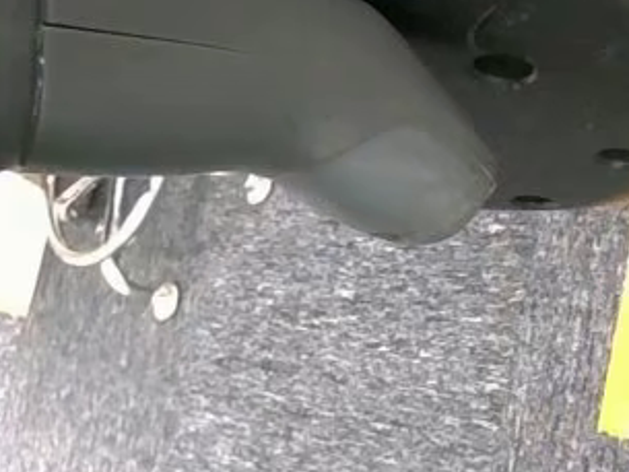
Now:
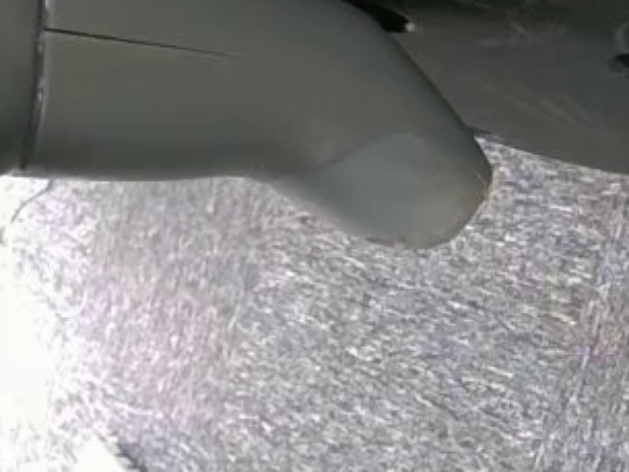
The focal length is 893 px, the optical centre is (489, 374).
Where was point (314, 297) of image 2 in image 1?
[236, 437]
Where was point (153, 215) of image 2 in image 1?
[65, 375]
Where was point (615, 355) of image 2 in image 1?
[540, 454]
